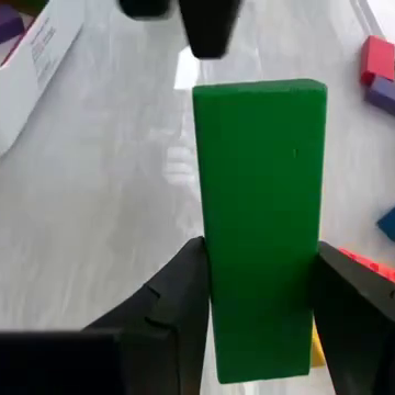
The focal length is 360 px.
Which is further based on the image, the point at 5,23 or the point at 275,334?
the point at 5,23

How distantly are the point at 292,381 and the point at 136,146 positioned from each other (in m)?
0.19

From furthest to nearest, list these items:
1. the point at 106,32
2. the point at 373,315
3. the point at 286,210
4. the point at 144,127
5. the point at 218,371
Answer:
the point at 106,32 > the point at 144,127 > the point at 218,371 > the point at 286,210 > the point at 373,315

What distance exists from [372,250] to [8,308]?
0.795 feet

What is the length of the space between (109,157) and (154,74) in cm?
9.2

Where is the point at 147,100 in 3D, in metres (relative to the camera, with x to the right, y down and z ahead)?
(-0.040, -0.078, 0.291)

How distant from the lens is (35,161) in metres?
0.25

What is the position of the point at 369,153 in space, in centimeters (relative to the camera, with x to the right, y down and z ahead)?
(15.2, -3.9, 30.5)

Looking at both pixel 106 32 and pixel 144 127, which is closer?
pixel 144 127

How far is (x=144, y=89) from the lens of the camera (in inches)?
11.69

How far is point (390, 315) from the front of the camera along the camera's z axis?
6.0 cm

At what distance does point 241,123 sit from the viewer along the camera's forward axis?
8.0cm

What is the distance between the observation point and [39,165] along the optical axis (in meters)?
0.25

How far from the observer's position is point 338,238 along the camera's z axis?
258mm

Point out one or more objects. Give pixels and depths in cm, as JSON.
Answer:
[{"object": "long green block", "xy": [259, 208], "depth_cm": 8.8}]

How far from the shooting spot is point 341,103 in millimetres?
330

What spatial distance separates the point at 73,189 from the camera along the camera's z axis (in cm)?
24.4
